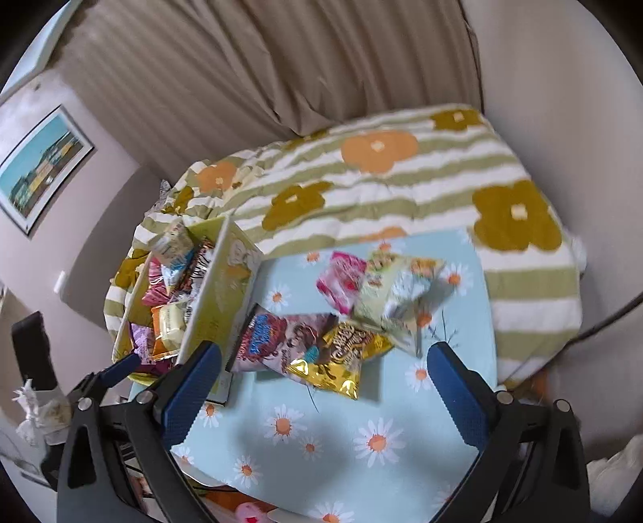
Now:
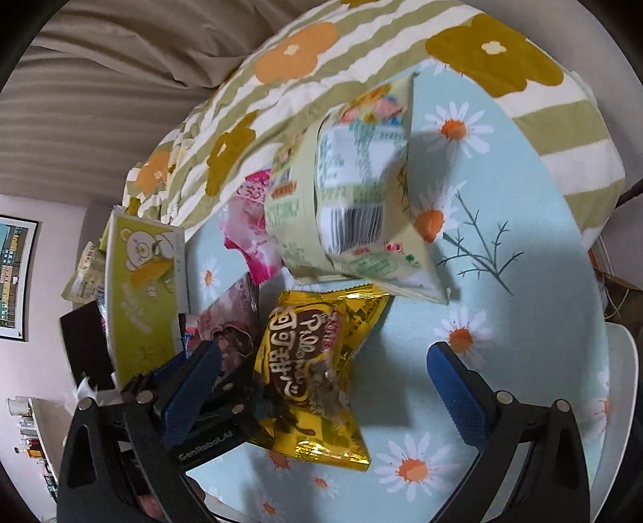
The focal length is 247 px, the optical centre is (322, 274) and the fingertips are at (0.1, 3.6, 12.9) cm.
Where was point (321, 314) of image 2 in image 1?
[366, 333]
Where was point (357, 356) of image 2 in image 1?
[368, 361]
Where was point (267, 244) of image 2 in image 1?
[351, 299]
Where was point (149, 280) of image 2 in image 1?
[235, 277]
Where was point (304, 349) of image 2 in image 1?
[354, 340]
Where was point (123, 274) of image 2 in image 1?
[224, 264]
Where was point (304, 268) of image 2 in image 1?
[365, 318]
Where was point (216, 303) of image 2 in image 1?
[305, 315]
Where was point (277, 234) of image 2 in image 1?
[364, 300]
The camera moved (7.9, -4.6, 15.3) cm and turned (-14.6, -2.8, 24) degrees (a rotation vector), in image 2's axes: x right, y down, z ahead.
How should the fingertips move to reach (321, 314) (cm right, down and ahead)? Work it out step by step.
Match in image 1: (366, 333)
Lens distortion: too large to triangulate
Depth ≈ 14.1 cm
Right of the camera = (x − centre x) × depth ÷ focal length = (321 − 322) × 14.1 ÷ 247 = -0.1 cm
Down from the camera = (y − centre y) × depth ÷ focal length = (314 − 274) × 14.1 ÷ 247 = 2.3 cm
From the fingertips = (right, down, depth) − fingertips = (-0.1, 2.3, 14.1) − (0.1, 3.6, 12.9) = (-0.2, -1.3, 1.2) cm
Is that point where the fingertips would close? maybe
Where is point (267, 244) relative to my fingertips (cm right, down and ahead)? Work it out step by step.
Match in image 1: (351, 299)
Lens distortion: small
Corrected for the turn = (351, 299) rotated by (14.6, 2.8, -24) degrees = (358, 221)
Disparity in x = 358 − 267 = 91 px
Pixels from centre = 358 − 322 = 36 px
Depth = (focal length × move right − pixels from centre × move ahead) ÷ disparity = (247 × 7.9 − 36 × 15.3) ÷ 91 = (1951.3 − 550.8) ÷ 91 = 1400.5 ÷ 91 = 15.4 cm
Right of the camera = (x − centre x) × depth ÷ focal length = (267 − 322) × 15.4 ÷ 247 = -3.4 cm
Down from the camera = (y − centre y) × depth ÷ focal length = (244 − 274) × 15.4 ÷ 247 = -1.9 cm
From the fingertips = (right, down, depth) − fingertips = (-3.4, -1.9, 15.4) − (0.1, 3.6, 12.9) = (-3.5, -5.5, 2.5) cm
Is that point where the fingertips would close? no
